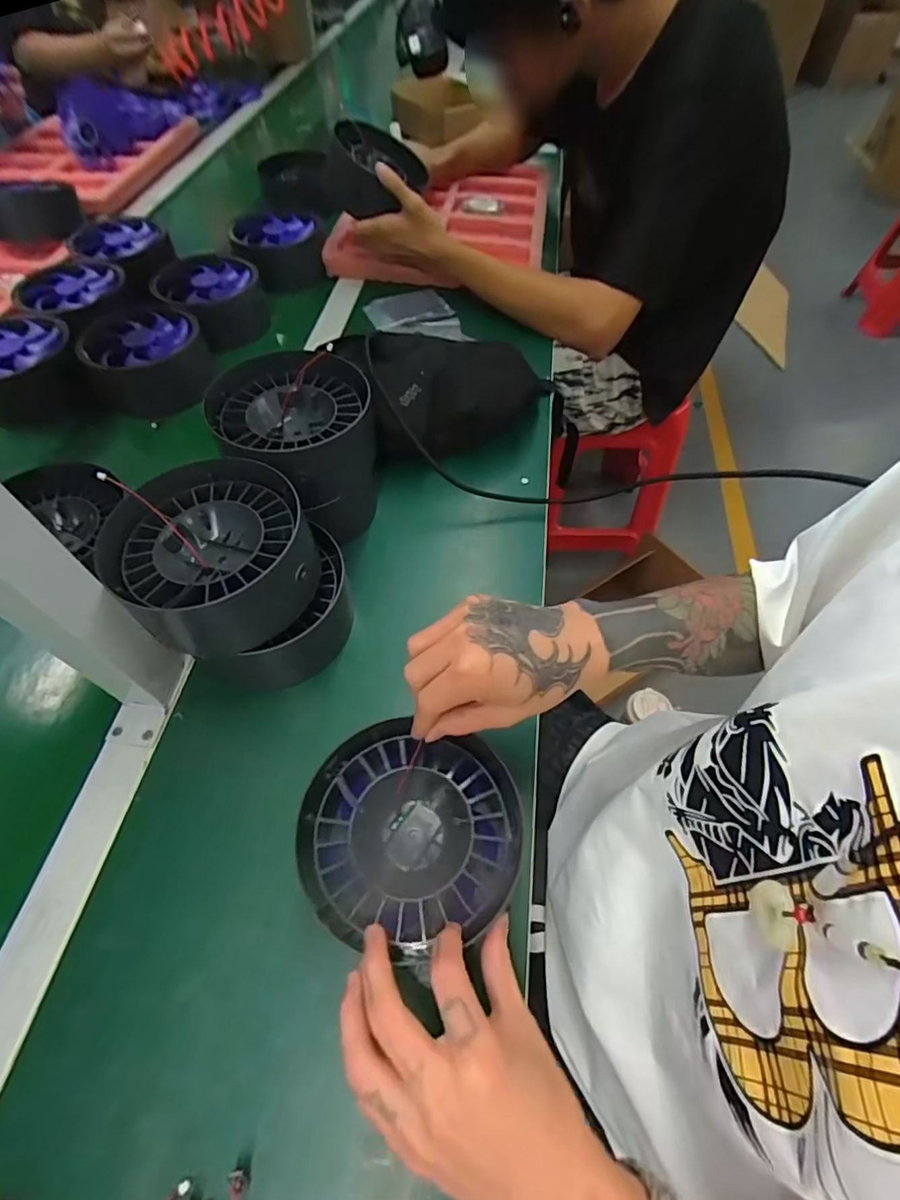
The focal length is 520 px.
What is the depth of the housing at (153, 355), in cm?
66.2
